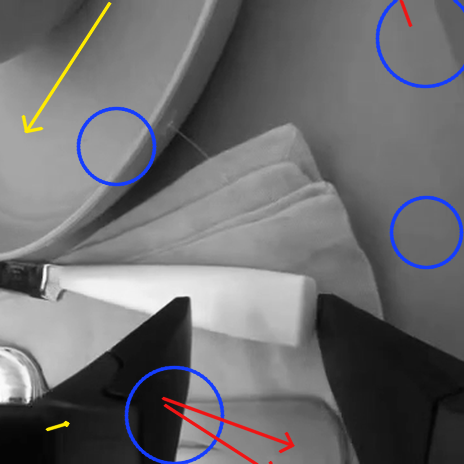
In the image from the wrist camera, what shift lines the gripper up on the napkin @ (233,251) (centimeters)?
0.3 centimeters to the left; 0.9 centimeters up
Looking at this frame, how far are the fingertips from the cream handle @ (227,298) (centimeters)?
0.7 centimeters
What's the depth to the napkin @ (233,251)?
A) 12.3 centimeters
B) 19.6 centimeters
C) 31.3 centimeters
A)
